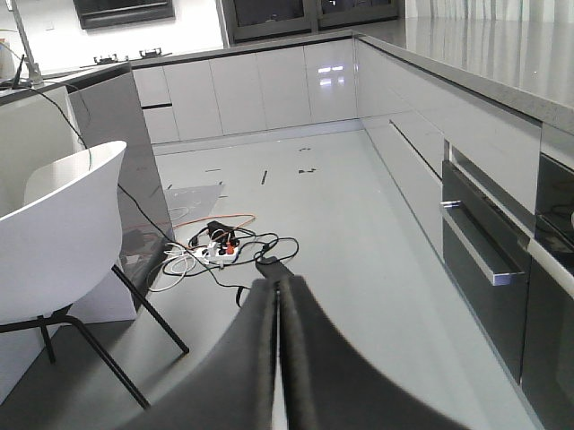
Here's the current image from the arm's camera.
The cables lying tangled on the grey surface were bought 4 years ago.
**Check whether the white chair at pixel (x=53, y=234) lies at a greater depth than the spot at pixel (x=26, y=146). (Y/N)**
N

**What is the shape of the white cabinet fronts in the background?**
Rectangular

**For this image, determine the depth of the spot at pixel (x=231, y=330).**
8.7 centimeters

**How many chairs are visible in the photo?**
One

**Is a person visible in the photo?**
No, no person is visible.

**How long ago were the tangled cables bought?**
4 years ago

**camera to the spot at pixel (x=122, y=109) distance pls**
178.9 centimeters

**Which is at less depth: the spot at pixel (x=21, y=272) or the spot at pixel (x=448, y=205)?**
the spot at pixel (x=21, y=272)

